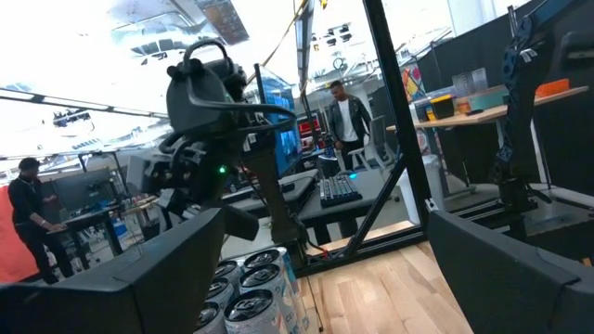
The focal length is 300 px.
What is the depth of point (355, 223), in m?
1.15
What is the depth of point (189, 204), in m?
0.35
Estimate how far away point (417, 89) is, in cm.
401.0
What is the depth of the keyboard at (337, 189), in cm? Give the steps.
True size ≈ 14.4 cm
Opposite edges: (320, 194), (353, 186)
Apparent size = √((353 − 320)² + (194 − 186)²) = 34 px
Depth = focal length × true size / apparent size = 300 × 14.4 / 34 = 127.1 cm
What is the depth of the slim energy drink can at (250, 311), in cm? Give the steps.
True size ≈ 5.8 cm
Opposite edges: (225, 311), (279, 311)
Apparent size = 279 − 225 = 54 px
Depth = focal length × true size / apparent size = 300 × 5.8 / 54 = 32.2 cm
